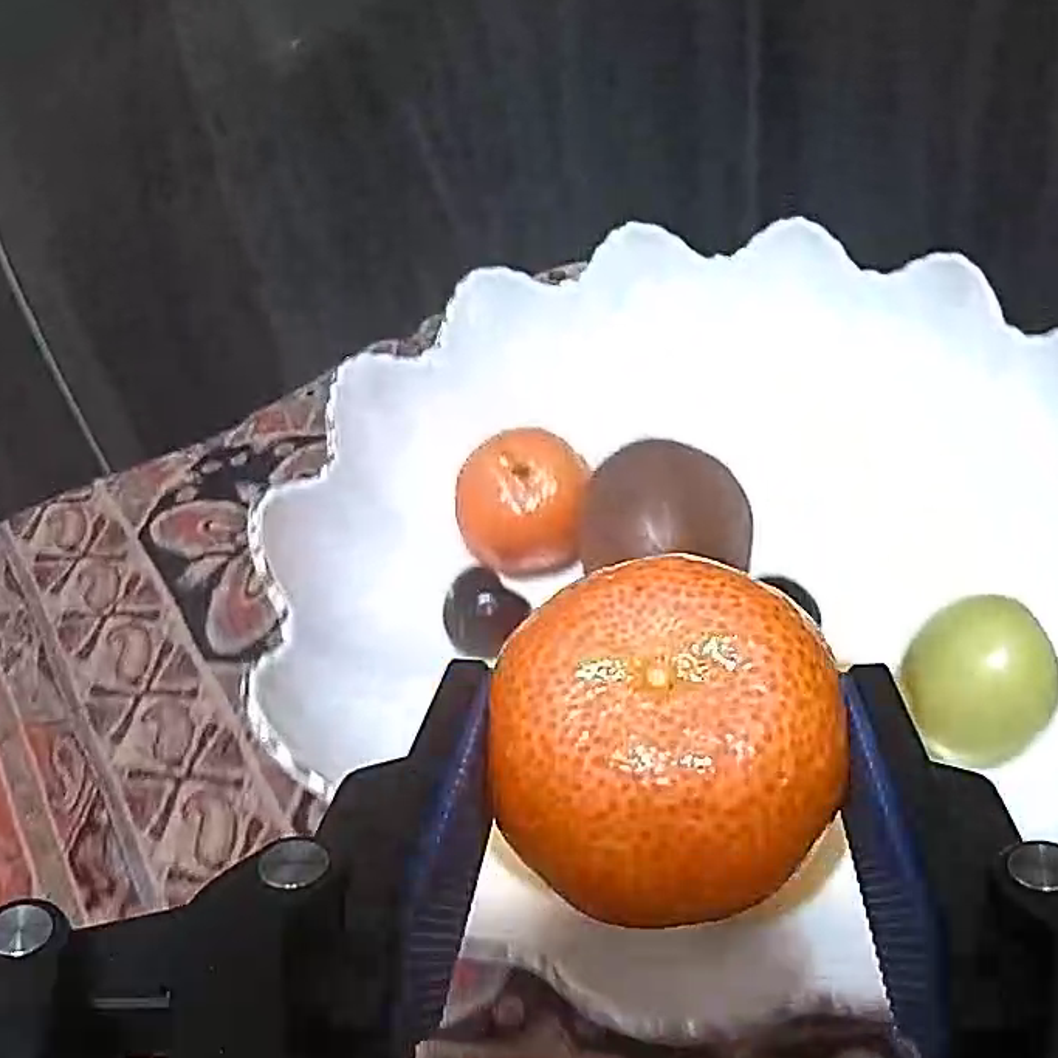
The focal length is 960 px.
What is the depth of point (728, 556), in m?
0.276
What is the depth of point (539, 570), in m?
0.310
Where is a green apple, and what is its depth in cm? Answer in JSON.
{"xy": [982, 682], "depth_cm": 23.8}
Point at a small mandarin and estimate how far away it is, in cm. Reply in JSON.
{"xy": [663, 704], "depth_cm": 9.8}
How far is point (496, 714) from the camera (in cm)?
10.4
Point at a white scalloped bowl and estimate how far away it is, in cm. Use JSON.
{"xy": [922, 451], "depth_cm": 33.1}
